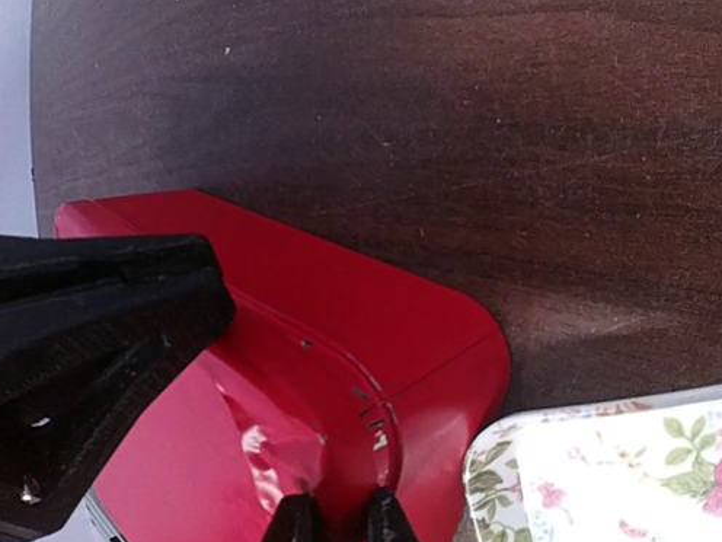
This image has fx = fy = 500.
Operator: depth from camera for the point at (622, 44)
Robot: Its depth is about 96 millimetres.
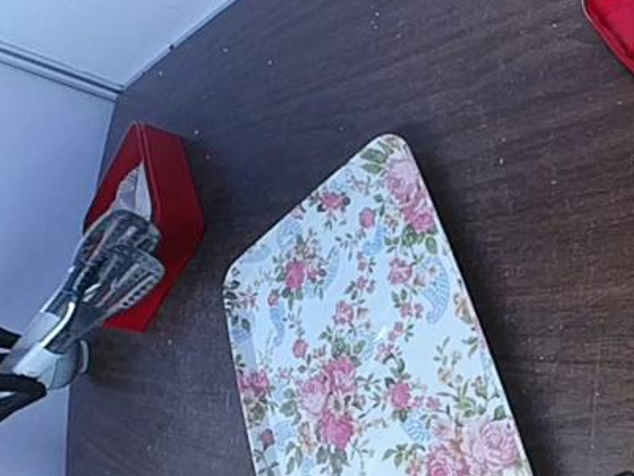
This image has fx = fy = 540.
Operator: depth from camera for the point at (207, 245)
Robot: Its depth is about 527 millimetres.
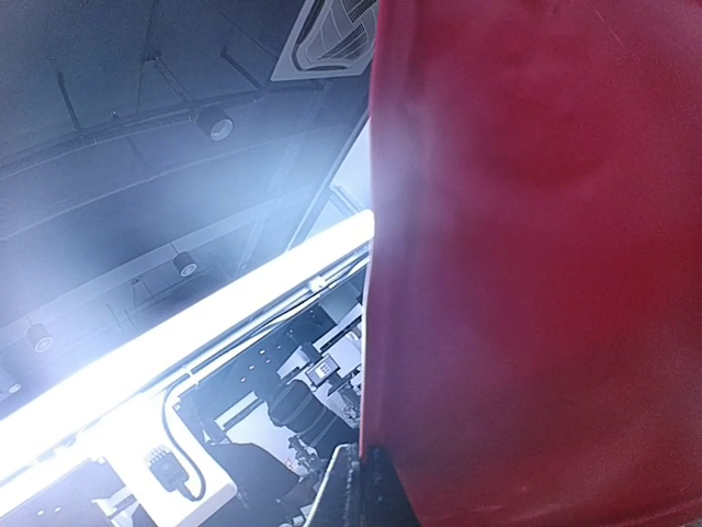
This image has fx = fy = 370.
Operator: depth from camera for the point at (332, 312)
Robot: Its depth is about 4416 millimetres.
